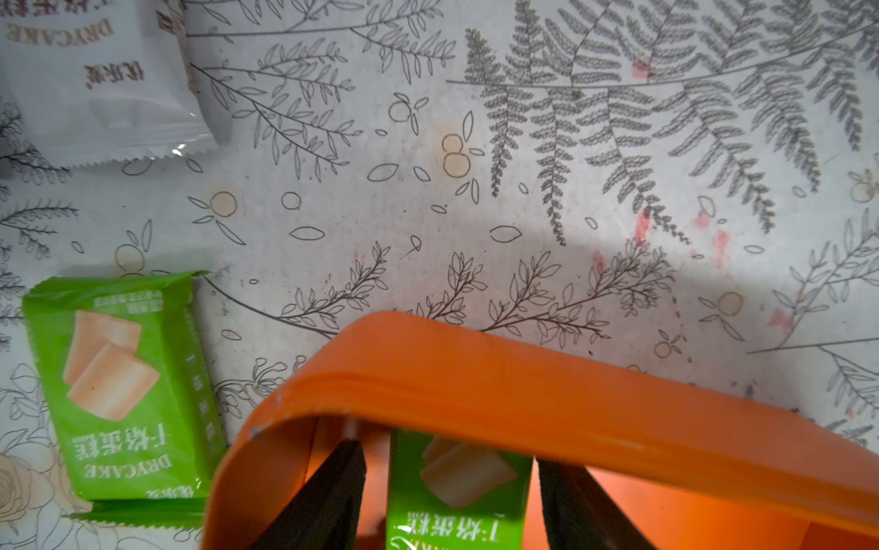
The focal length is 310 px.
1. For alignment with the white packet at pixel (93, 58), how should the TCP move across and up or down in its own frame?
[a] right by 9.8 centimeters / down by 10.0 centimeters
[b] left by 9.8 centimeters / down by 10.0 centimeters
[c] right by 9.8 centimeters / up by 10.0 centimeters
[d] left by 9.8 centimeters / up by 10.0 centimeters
d
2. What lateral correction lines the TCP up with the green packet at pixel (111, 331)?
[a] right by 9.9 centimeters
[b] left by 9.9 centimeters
b
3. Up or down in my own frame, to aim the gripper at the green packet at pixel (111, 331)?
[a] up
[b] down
a
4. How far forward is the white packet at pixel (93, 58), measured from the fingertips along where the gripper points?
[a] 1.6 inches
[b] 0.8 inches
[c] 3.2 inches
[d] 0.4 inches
a
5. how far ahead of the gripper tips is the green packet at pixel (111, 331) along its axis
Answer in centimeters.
1.3 centimeters
